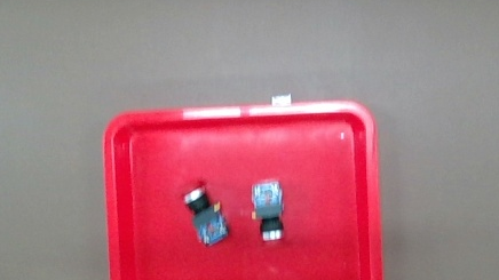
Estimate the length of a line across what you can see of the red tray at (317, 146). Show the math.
Real span ≈ 32.8 cm
Opposite edges: (109, 218), (379, 208)
Span in pixels = √((379 - 109)² + (218 - 208)²) = 270 px
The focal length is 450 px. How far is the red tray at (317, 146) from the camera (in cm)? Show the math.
Depth = focal length × real span / span in pixels = 450 × 32.8 / 270 = 54.7 cm
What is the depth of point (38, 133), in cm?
57.5
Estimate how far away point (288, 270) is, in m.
0.56
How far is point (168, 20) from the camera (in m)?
0.57
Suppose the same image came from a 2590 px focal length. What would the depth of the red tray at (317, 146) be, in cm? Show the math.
Depth = focal length × real span / span in pixels = 2590 × 32.8 / 270 = 314.6 cm
